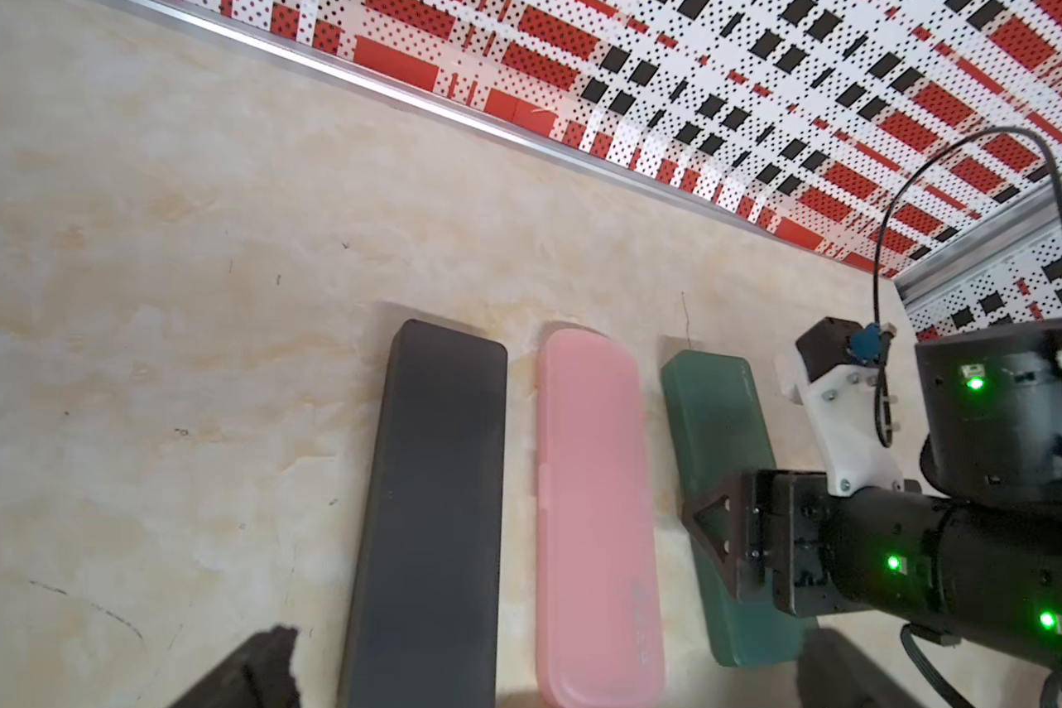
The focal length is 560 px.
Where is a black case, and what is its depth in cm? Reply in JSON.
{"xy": [425, 595], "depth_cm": 26.3}
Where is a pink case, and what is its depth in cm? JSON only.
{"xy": [602, 647], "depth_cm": 30.2}
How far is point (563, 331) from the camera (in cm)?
38.7
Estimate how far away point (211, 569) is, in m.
0.25
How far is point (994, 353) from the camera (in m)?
0.20
